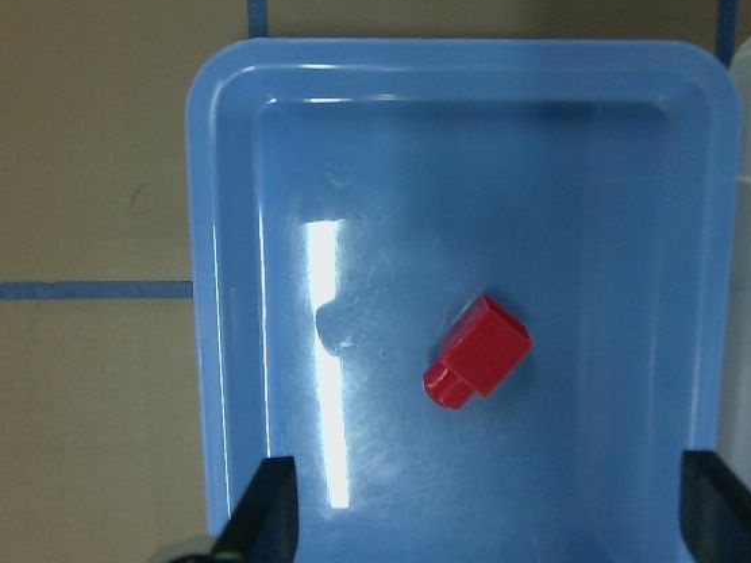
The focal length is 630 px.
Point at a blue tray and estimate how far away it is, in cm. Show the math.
Pixel: (380, 181)
Endpoints: (196, 301), (724, 301)
Apparent size = 724 - 196 = 528 px
Physical size ~ 26.0 cm
Distance from the camera = focal length * physical size / apparent size = 630 * 26.0 / 528 = 31.0 cm
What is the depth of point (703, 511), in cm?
13.3
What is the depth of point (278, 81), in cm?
30.3
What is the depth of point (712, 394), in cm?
31.7
